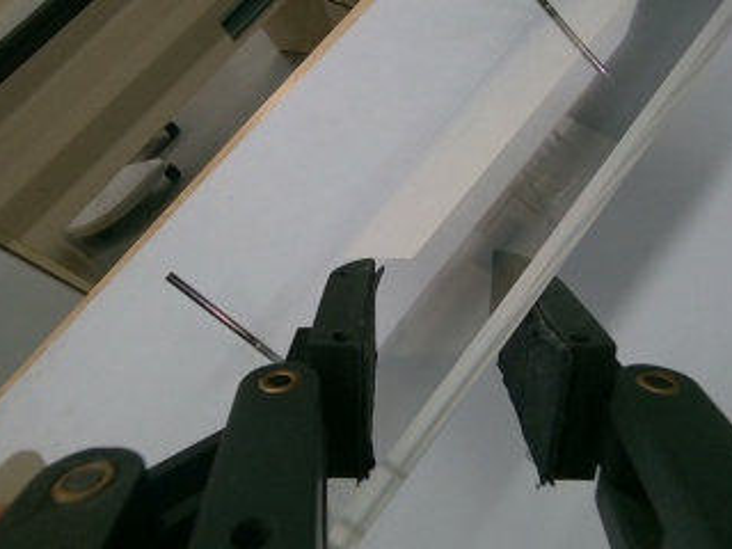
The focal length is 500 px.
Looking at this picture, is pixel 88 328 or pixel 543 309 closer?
pixel 543 309

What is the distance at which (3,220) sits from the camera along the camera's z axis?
1232 mm

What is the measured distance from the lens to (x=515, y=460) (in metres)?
0.200

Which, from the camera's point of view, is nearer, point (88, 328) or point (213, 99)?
point (88, 328)

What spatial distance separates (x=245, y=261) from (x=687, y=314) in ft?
0.905

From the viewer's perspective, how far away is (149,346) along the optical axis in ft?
1.191

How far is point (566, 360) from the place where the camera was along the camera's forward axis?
74mm

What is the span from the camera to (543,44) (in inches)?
13.37

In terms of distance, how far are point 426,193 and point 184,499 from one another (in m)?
0.268

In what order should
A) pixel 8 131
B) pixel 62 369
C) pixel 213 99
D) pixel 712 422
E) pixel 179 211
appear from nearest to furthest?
1. pixel 712 422
2. pixel 62 369
3. pixel 179 211
4. pixel 8 131
5. pixel 213 99

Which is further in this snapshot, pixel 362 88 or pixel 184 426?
pixel 362 88

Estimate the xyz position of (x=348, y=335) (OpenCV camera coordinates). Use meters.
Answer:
(-0.003, 0.010, 0.080)

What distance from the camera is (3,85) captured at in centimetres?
114.5

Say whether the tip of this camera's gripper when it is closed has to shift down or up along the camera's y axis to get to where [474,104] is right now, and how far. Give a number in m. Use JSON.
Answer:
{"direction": "up", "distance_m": 0.125}

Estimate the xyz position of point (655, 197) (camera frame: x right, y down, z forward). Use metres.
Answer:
(0.140, -0.037, 0.233)

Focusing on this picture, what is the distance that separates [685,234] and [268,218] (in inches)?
10.74

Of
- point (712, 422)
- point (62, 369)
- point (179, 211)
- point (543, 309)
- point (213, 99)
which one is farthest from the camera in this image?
point (213, 99)

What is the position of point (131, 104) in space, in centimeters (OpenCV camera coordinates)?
(-61.7, -45.0, 133.5)

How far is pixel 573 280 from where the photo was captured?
0.231 m

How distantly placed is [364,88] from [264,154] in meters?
0.103

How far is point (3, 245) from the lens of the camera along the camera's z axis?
1.234 metres

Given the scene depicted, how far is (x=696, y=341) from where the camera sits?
0.190 metres

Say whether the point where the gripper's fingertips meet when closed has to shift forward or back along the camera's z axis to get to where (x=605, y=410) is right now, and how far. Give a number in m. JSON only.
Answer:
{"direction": "back", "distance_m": 0.040}

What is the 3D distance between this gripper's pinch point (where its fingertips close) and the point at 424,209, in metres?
0.202

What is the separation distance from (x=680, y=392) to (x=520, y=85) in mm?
304

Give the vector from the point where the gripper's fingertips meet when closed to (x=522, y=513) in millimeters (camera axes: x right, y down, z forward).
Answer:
(46, 85, 75)
